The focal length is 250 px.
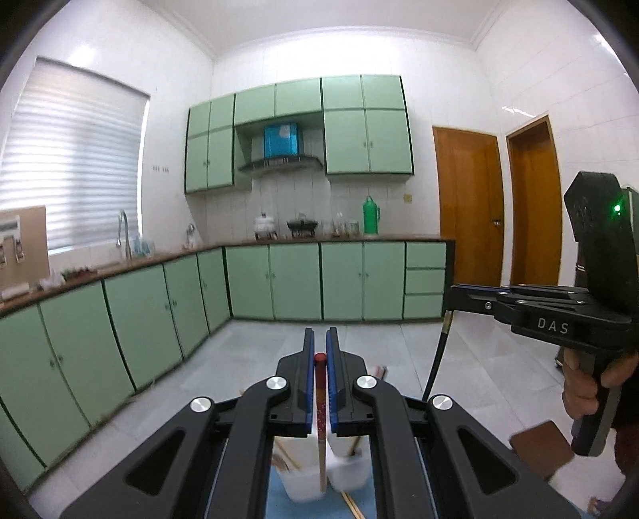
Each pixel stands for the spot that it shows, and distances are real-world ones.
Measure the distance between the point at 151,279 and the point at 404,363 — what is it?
173.3cm

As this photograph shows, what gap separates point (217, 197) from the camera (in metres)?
2.68

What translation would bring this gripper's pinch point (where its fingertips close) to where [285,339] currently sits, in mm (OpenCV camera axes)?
(-281, 525, 1825)

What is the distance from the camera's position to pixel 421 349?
5.418 feet

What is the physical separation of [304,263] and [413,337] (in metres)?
1.12

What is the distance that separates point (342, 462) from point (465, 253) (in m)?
2.73

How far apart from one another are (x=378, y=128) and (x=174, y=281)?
207.7cm

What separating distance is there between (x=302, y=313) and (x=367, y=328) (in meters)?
0.60

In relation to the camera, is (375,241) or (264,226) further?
(264,226)

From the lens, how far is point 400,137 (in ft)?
6.09

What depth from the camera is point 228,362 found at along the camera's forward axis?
1586 millimetres

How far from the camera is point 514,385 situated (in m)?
1.02

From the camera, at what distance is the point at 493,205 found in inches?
88.25

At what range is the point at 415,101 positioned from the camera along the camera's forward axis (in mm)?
2120

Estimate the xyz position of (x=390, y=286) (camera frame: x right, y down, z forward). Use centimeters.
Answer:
(61.1, 12.8, 205.2)

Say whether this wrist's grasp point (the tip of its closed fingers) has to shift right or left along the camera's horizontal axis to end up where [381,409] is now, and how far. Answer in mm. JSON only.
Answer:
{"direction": "right", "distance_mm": 19}

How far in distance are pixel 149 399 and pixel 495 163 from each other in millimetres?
3843

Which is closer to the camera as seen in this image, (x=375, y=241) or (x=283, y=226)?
(x=375, y=241)

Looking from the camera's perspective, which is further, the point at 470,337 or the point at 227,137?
the point at 227,137

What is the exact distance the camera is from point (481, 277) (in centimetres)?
243.4

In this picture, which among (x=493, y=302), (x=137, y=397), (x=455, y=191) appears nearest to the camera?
(x=493, y=302)

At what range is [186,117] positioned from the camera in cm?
206.7

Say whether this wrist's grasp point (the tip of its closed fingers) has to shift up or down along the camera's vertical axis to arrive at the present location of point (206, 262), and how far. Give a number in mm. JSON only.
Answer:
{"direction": "up", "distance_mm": 113}

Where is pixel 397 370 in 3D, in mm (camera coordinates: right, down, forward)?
(497, 637, 1432)

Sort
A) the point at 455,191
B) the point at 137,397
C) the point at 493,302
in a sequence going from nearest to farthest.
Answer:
the point at 493,302, the point at 137,397, the point at 455,191

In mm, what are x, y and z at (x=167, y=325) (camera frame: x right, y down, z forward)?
(-1029, 363, 1392)

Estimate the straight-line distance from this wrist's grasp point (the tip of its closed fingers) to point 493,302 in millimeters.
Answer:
124
